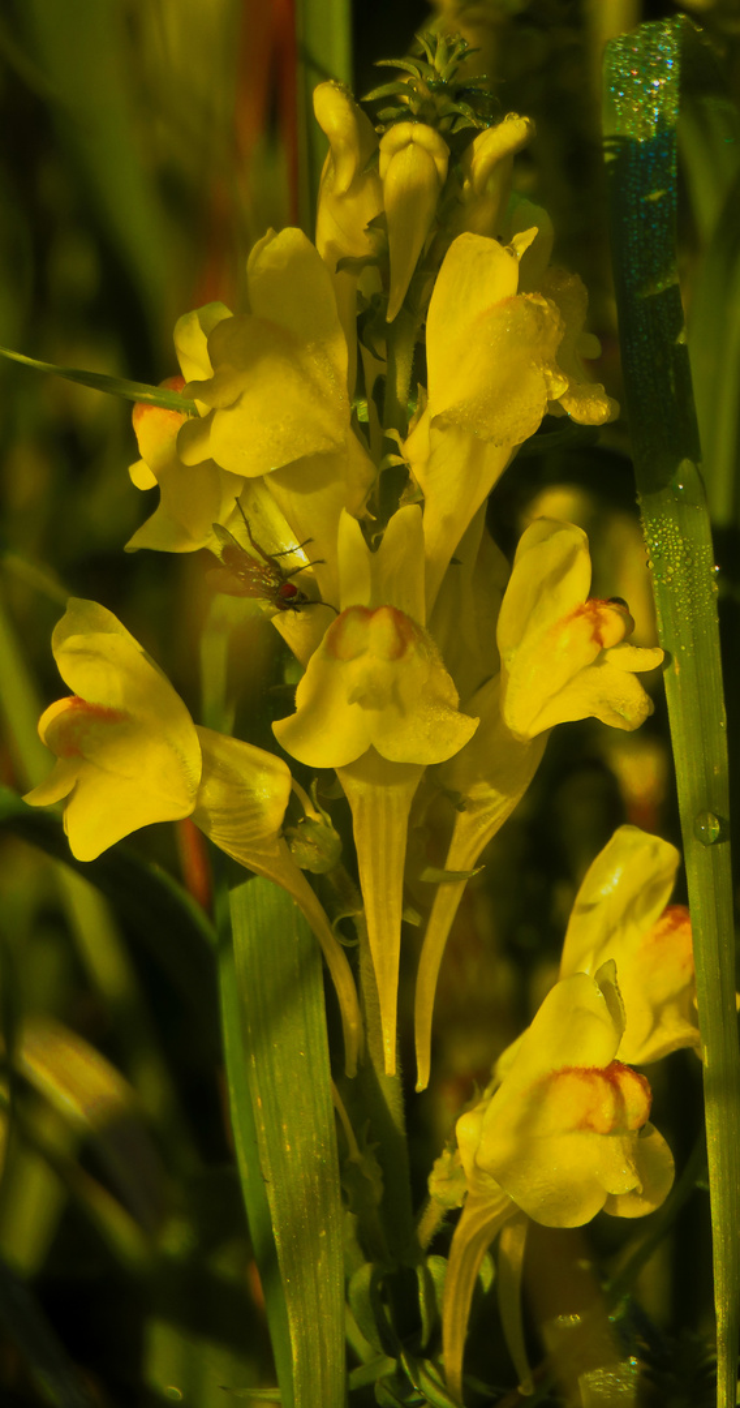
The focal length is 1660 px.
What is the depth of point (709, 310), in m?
0.113
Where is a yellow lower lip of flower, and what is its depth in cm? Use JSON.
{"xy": [374, 696], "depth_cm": 8.5}
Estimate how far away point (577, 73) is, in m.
0.129
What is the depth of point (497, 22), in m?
0.126
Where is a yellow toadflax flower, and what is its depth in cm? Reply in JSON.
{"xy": [525, 708], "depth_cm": 9.1}
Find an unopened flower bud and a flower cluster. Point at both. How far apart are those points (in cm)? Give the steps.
Unopened flower bud: pixel (409, 197), depth ≈ 8.6 cm
Flower cluster: pixel (401, 636), depth ≈ 8.4 cm
Offset across the image ≈ 2.3 cm
Depth offset = 8.6 - 8.4 = 0.2 cm
Straight-line distance = √(offset across the image² + depth offset²) = √(2.3² + 0.2²) = 2.3 cm
